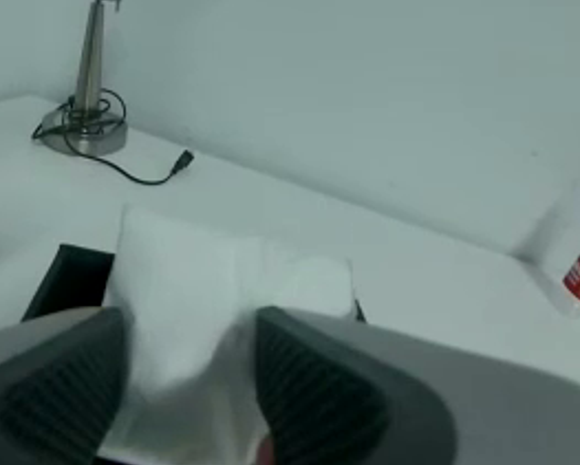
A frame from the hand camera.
- Give me the range from the camera to the bunched white tissues @ 199,285.
a: 0.02 m b: 0.03 m c: 0.12 m d: 0.06 m
- c
- How much distance separates the camera from the box @ 60,280?
a: 0.36 m b: 0.17 m
- b
- Out of point 475,172 and point 462,342, which is closer in?
a: point 475,172 b: point 462,342
- b
- Taking depth into account, what's the distance between point 115,69 and the bunched white tissues @ 199,285?
a: 1.06 m b: 0.61 m
- b
- How much distance lies between the box @ 60,280 and point 475,172, point to point?
a: 0.58 m b: 0.31 m
- a
